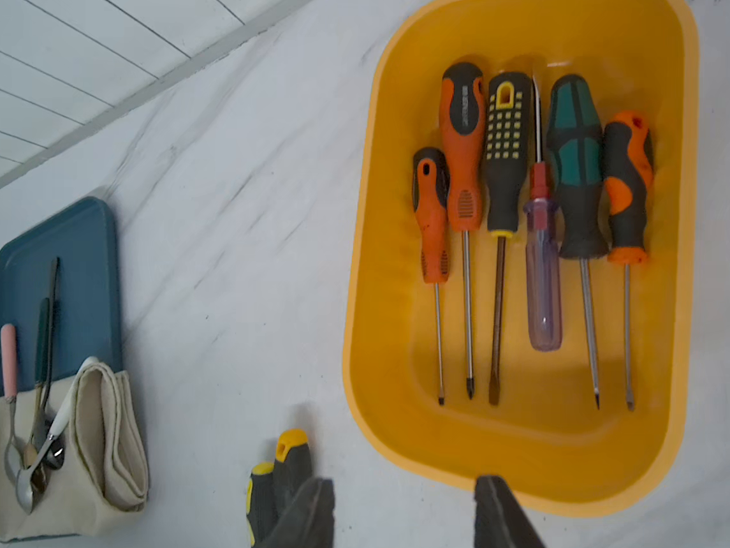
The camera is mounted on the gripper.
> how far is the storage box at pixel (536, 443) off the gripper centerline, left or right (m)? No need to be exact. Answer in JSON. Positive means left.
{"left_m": -0.08}
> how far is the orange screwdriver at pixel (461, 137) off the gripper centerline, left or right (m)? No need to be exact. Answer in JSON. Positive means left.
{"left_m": -0.03}
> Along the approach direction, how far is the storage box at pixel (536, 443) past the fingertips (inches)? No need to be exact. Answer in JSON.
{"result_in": 5}
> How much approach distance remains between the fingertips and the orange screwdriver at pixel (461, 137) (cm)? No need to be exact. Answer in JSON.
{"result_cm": 21}
